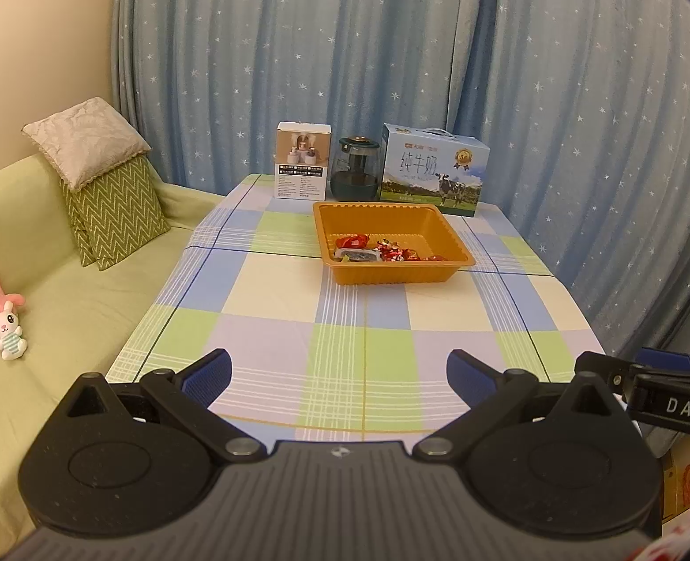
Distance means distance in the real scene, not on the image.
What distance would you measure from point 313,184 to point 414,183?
25.9cm

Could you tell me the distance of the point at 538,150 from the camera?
2.798ft

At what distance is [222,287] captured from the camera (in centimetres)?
52.6

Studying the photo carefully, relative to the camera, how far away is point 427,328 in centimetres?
50.2

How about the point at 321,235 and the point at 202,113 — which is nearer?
the point at 321,235

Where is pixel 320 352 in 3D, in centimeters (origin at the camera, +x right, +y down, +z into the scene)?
(-3.4, 9.8, 44.3)

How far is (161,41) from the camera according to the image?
0.978 m

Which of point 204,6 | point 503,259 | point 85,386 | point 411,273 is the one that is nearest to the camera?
point 85,386

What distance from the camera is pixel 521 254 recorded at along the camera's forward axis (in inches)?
28.23

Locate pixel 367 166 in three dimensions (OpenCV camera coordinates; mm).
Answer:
(57, -282, 782)

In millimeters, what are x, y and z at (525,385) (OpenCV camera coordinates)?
(52, 31, 82)

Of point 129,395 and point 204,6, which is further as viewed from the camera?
point 204,6

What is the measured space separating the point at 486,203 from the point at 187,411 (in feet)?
3.654

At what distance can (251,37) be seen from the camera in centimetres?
90.7

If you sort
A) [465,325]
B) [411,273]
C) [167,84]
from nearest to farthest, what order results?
[465,325]
[411,273]
[167,84]

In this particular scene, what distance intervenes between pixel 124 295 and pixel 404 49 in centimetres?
122.0

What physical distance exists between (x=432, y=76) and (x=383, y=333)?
2.451 feet

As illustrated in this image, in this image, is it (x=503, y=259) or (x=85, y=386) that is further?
(x=503, y=259)

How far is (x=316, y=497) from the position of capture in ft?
0.156

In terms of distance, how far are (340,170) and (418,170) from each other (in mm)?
196

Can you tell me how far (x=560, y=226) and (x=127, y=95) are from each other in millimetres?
1900

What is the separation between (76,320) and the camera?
2.543 ft

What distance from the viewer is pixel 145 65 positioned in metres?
1.036
